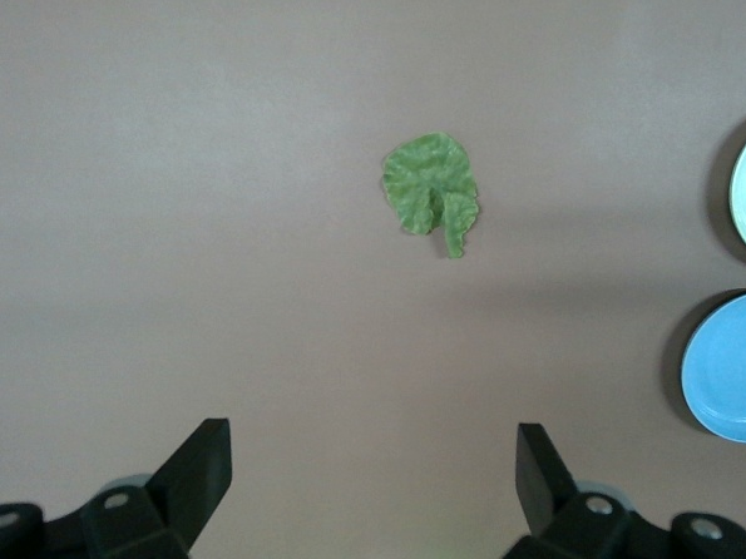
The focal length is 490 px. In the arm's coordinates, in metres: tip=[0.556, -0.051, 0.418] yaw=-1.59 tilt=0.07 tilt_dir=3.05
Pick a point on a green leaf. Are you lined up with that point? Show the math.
Green leaf: pixel (430, 186)
Where the gripper would land: (398, 261)
Offset right in the picture ≈ 0.039 m
Offset up in the picture ≈ 0.088 m
Picture right, in the arm's axes = (cos(yaw), sin(yaw)) = (cos(-1.59), sin(-1.59)) = (-0.019, -1.000)
Picture up, in the arm's axes = (-sin(yaw), cos(yaw)) = (1.000, -0.019)
Move = offset right × picture right + offset up × picture up = 0.039 × (-0.019, -1.000) + 0.088 × (1.000, -0.019) = (0.087, -0.041) m
New position = tip + move = (0.556, -0.051) + (0.087, -0.041) = (0.643, -0.092) m
Length of the move = √(0.087² + (-0.041)²) = 0.096 m
Lined up (within 0.02 m)? 0.096 ≥ 0.02, so no
